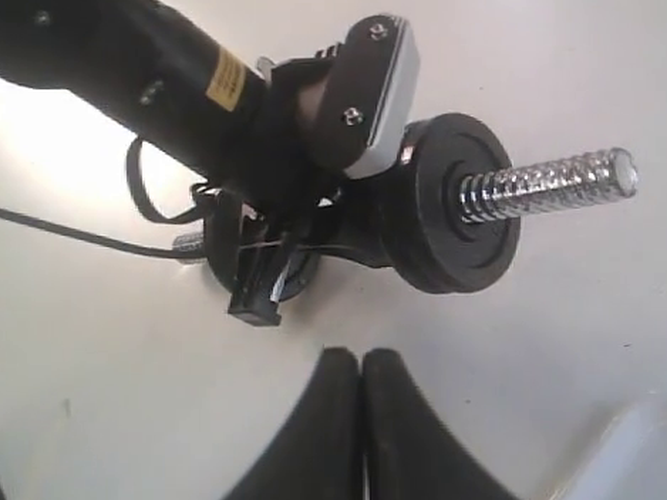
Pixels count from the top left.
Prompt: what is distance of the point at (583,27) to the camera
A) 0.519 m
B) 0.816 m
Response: A)

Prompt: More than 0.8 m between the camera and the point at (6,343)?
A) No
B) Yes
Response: A)

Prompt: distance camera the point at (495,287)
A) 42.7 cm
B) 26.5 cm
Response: A)

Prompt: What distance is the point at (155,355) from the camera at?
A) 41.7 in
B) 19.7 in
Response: B)

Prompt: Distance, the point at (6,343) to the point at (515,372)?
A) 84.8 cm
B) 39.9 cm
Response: B)

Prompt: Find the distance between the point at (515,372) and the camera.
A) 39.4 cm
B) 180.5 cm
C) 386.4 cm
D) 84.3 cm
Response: A)

